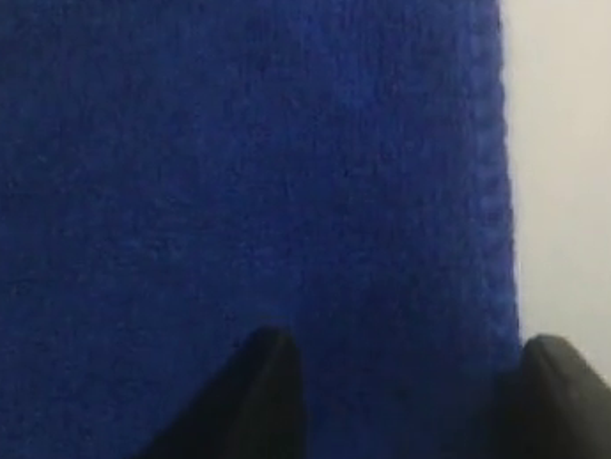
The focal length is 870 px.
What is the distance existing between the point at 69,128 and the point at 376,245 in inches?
1.80

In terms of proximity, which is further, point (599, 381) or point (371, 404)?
point (371, 404)

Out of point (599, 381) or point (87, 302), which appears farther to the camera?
point (87, 302)

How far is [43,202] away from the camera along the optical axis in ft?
0.419

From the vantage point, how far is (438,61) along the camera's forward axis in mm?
117

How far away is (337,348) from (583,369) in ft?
0.115

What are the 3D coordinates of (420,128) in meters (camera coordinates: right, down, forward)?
(0.016, -0.014, 0.118)

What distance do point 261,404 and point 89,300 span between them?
4.2cm

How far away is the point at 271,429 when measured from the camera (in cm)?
10.0

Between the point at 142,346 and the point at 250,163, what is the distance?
0.030 metres

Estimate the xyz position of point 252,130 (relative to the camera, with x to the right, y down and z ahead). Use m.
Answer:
(-0.007, -0.014, 0.122)

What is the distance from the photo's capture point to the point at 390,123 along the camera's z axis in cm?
11.9

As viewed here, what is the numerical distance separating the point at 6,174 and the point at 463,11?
0.068 m

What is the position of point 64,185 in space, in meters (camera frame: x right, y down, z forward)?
(-0.033, -0.006, 0.127)

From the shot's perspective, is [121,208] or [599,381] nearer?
[599,381]

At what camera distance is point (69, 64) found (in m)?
0.125

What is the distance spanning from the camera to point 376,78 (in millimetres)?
118

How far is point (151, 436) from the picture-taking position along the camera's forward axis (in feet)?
0.424

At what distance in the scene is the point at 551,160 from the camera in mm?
124

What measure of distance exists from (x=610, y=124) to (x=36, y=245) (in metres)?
0.083

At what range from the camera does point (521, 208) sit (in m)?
0.125
